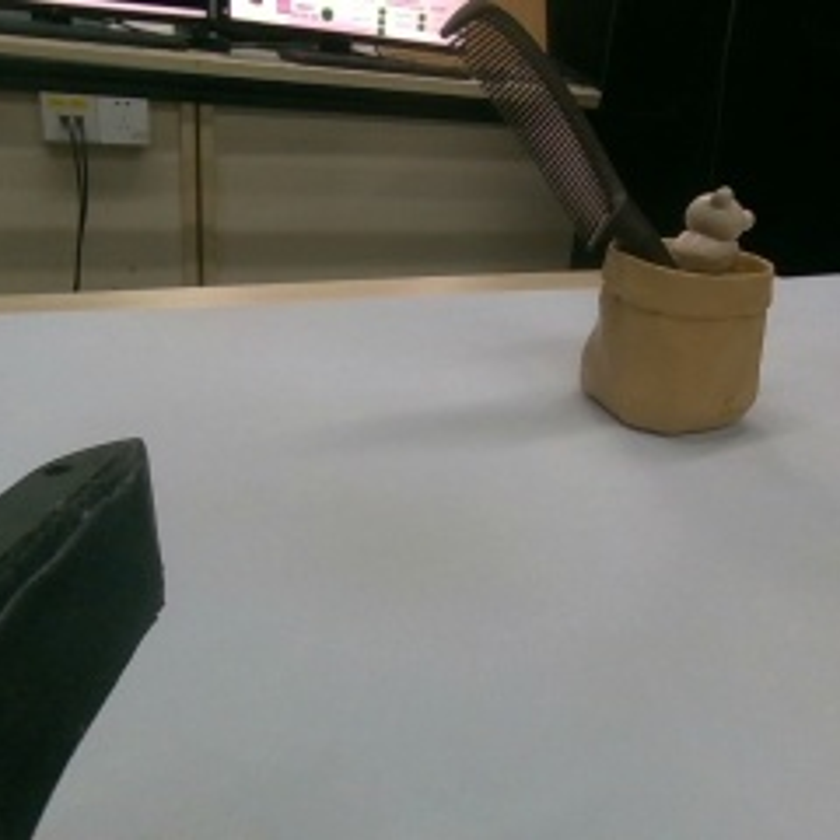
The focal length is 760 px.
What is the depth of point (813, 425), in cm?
38.5
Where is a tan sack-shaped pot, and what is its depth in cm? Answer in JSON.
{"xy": [673, 351], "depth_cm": 33.7}
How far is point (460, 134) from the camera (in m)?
1.61
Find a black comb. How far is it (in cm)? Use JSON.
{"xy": [502, 57], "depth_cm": 30.4}
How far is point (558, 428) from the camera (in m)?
0.35
